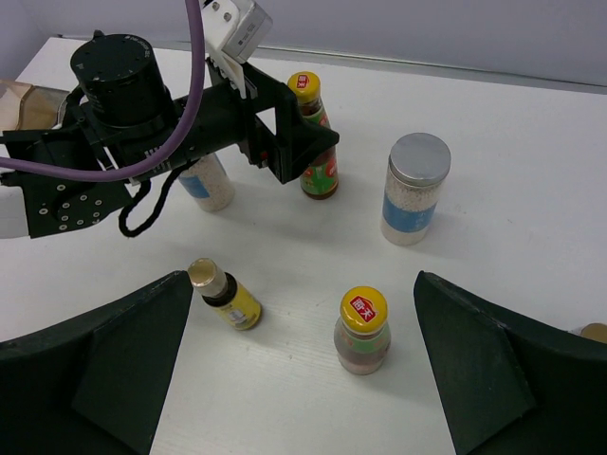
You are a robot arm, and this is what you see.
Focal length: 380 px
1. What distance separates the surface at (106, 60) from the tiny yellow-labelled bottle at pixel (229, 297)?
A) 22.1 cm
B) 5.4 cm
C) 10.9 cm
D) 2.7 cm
A
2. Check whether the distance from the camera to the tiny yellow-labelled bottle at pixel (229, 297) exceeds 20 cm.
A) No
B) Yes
B
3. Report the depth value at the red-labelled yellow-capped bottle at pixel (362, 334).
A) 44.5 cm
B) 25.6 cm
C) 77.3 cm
B
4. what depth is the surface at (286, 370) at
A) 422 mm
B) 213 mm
A
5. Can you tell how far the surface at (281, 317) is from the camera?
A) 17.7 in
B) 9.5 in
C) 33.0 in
A
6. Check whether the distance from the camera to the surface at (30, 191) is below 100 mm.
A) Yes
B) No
B
